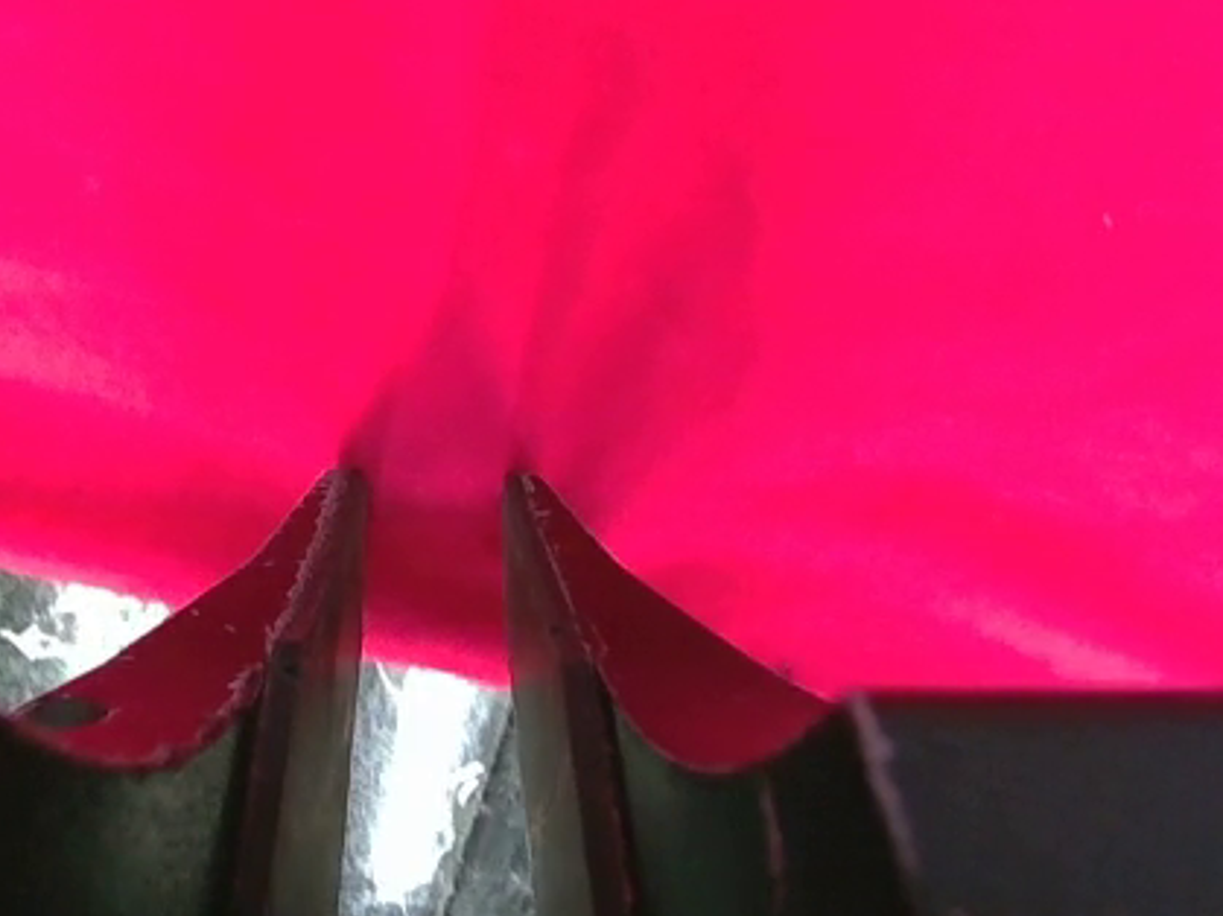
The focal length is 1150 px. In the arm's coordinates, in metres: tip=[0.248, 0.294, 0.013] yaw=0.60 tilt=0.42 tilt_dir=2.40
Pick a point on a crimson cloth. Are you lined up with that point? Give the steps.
Crimson cloth: pixel (103, 91)
Where the gripper would land: (430, 501)
Offset right in the image ≈ -0.037 m
Offset up in the image ≈ 0.053 m
Image right, in the arm's axes = (cos(yaw), sin(yaw)) = (cos(0.60), sin(0.60)) = (0.825, 0.565)
Image up, in the arm's axes = (-sin(yaw), cos(yaw)) = (-0.565, 0.825)
Move = offset right × image right + offset up × image up = -0.037 × (0.825, 0.565) + 0.053 × (-0.565, 0.825) = (-0.060, 0.023) m
New position = tip + move = (0.248, 0.294) + (-0.060, 0.023) = (0.188, 0.317) m
Distance to move = √((-0.060)² + 0.023²) = 0.064 m
Lined up (within 0.02 m)? 0.064 ≥ 0.02, so no
